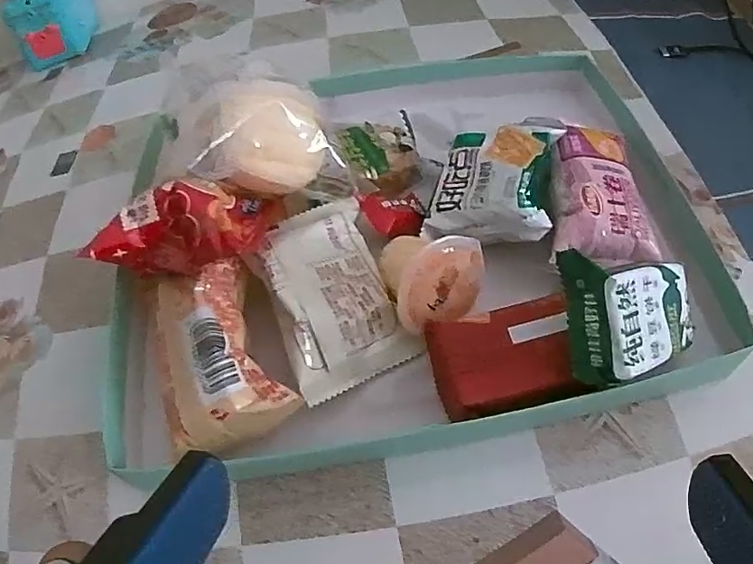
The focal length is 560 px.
If the robot turns its camera a little to the right, does the bagged bun move toward the middle of the view?
(1) yes
(2) no
(2) no
Looking from the camera, where would a wedge on the pink pack at (x=604, y=209) stop it from drifting sideways into the orange bread pack at (x=215, y=361), right or left?
(1) left
(2) right
(1) left
Measuring sideways from the orange bread pack at (x=215, y=361), which edge of the frame, left or right, could a ruler reach in the shortest distance?
(1) right
(2) left
(2) left
If this photo were flipped vertically, which side would the pink pack at (x=604, y=209) be on, left or right?
(1) left
(2) right
(2) right
To tow the bagged bun toward the nearer side edge of the picture, do you pull it left?
(1) no
(2) yes
(2) yes
